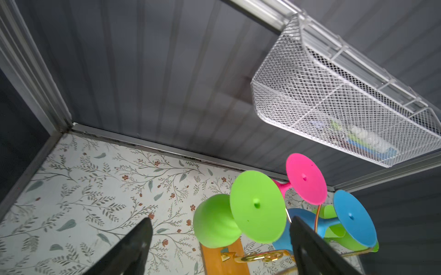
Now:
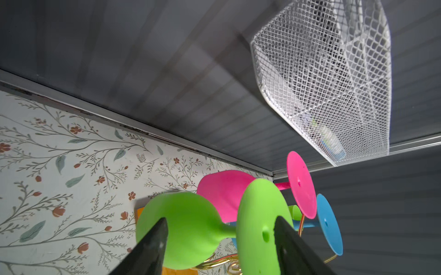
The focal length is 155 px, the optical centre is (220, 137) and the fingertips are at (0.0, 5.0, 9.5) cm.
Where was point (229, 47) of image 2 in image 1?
[242, 87]
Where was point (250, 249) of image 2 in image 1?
[241, 212]
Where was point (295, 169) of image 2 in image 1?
[298, 166]
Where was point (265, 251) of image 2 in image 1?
[257, 213]
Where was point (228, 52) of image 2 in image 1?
[243, 90]
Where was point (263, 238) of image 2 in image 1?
[255, 206]
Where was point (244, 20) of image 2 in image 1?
[247, 67]
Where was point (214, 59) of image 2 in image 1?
[235, 97]
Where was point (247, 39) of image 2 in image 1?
[253, 77]
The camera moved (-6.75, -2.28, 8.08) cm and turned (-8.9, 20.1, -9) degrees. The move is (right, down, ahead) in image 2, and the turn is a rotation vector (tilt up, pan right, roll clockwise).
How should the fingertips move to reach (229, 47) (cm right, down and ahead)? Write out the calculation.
Match in image 1: (242, 87)
Lens distortion: small
With the camera's turn undone = (242, 87) rotated by (8.9, -20.1, 9) degrees = (197, 58)
Shift in x = 197 − 229 = -32 px
Pixels from centre = 197 − 220 = -23 px
Depth = (focal length × move right − pixels from centre × move ahead) / shift = (155 × (-6.75) − (-23) × 8.08) / (-32) = (-1046.25 − (-185.84)) / (-32) = -860.41 / (-32) = 26.9 cm
Right of the camera ≈ 1.6 cm
Down from the camera ≈ -14.6 cm
Offset = (right, down, depth) − fingertips = (1.6, -14.6, 26.9) − (0.0, 5.0, 9.5) = (1.6, -19.6, 17.4) cm
Between the fingers? no
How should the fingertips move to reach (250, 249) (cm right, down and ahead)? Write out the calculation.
Match in image 1: (241, 212)
Lens distortion: small
With the camera's turn undone = (241, 212) rotated by (8.9, -20.1, 9) degrees = (177, 184)
Shift in x = 177 − 250 = -73 px
Pixels from centre = 177 − 220 = -43 px
Depth = (focal length × move right − pixels from centre × move ahead) / shift = (155 × (-6.75) − (-43) × 8.08) / (-73) = (-1046.25 − (-347.44)) / (-73) = -698.81 / (-73) = 9.6 cm
Right of the camera ≈ 1.9 cm
Down from the camera ≈ 6.6 cm
Offset = (right, down, depth) − fingertips = (1.9, 6.6, 9.6) − (0.0, 5.0, 9.5) = (1.9, 1.6, 0.1) cm
Between the fingers? maybe
